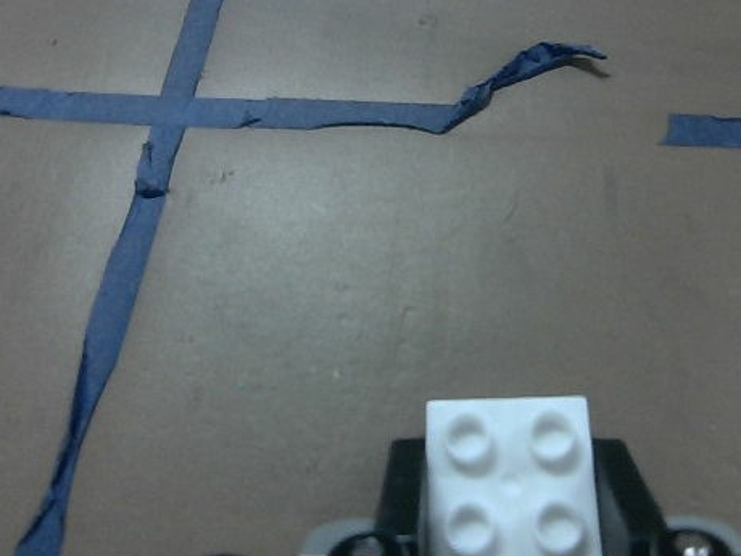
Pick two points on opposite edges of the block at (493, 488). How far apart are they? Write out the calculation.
Real size ~ 3.1 cm
Opposite edges: (428, 489), (594, 487)
Size in the image = sqrt((594 - 428)**2 + (489 - 487)**2) = 166 px
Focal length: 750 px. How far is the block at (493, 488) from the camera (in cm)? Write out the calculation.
Distance from the camera = focal length * real size / size in the image = 750 * 3.1 / 166 = 14.0 cm
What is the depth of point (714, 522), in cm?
15.5
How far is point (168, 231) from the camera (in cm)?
19.3
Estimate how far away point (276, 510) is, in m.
0.160
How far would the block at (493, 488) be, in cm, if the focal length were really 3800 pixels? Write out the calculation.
Distance from the camera = focal length * real size / size in the image = 3800 * 3.1 / 166 = 71.0 cm
